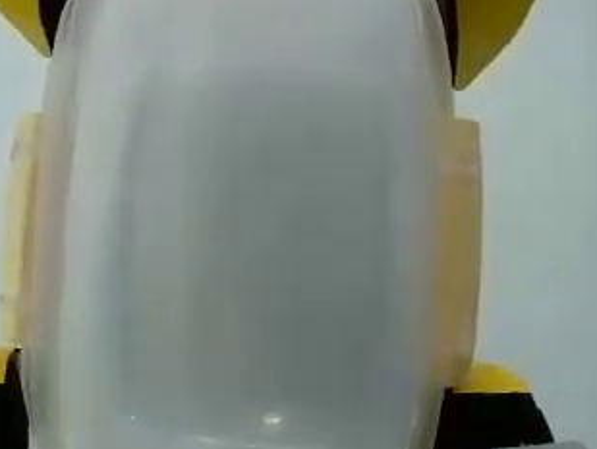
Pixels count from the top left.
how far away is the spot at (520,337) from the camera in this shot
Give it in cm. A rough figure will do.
About 16 cm from the camera.
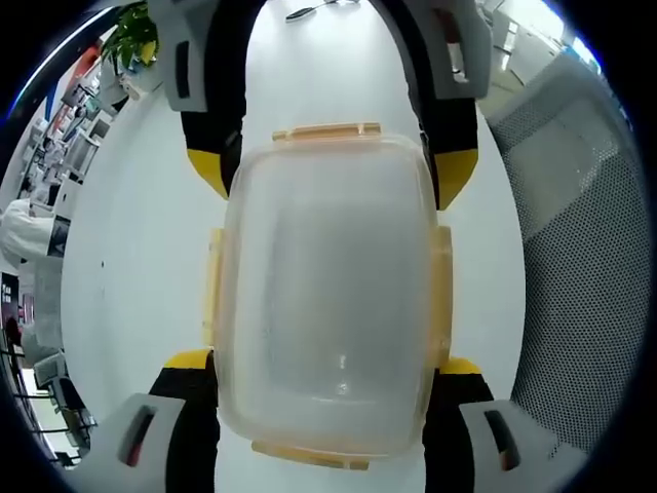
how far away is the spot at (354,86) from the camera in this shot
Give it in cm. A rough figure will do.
About 21 cm from the camera.
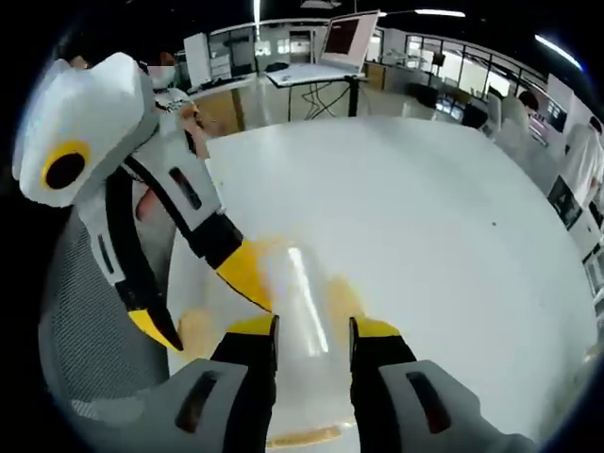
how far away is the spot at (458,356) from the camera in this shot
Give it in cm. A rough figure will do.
About 16 cm from the camera.
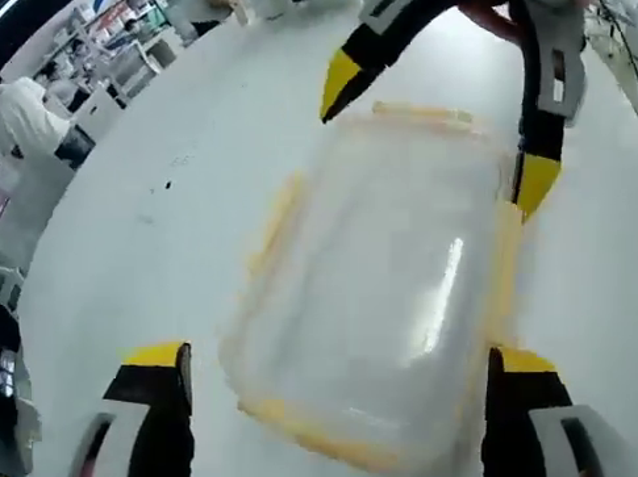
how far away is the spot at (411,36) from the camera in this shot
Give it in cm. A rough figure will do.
About 12 cm from the camera.
